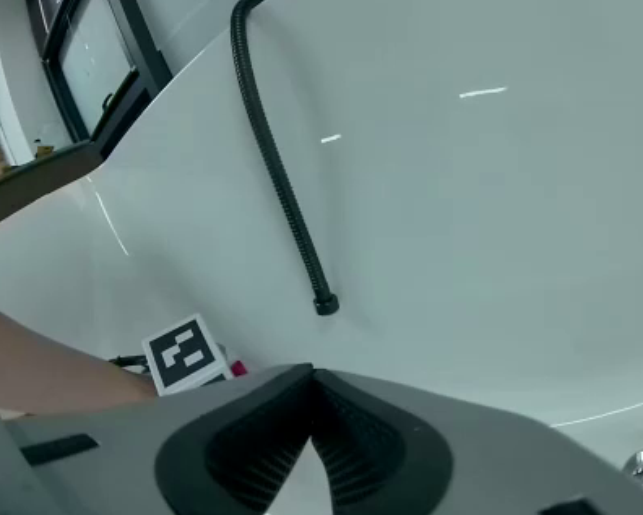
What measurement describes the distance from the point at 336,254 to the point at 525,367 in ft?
0.71

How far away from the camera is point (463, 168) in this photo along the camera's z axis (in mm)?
153

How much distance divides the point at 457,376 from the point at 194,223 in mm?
344

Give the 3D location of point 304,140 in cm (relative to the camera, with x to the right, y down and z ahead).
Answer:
(-1.4, -9.7, 19.0)

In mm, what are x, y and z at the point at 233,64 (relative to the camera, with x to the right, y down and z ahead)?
(-82, -178, 182)

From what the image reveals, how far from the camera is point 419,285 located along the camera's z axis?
7.92 inches

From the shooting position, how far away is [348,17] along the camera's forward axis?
0.13 m

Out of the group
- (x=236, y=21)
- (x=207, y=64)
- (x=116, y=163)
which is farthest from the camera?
(x=116, y=163)

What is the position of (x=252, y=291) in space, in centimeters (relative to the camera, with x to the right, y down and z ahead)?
(-8.3, 4.1, 28.8)

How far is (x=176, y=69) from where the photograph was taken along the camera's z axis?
2.360ft

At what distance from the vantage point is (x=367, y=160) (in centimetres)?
17.8

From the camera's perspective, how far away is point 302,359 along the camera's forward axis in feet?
0.99

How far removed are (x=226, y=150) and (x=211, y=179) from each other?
4.0cm

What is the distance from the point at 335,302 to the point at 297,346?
0.352ft

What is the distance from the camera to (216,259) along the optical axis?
29.1 centimetres

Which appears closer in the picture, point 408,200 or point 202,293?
point 408,200

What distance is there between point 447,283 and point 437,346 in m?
0.07

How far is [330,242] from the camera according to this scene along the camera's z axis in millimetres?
219

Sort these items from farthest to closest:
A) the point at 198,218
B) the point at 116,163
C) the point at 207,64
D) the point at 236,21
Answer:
the point at 116,163, the point at 198,218, the point at 207,64, the point at 236,21

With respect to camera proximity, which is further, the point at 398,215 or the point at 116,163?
the point at 116,163

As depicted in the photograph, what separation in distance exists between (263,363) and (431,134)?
34.6 centimetres

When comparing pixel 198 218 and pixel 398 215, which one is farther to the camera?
pixel 198 218

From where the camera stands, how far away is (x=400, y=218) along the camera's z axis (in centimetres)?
18.6
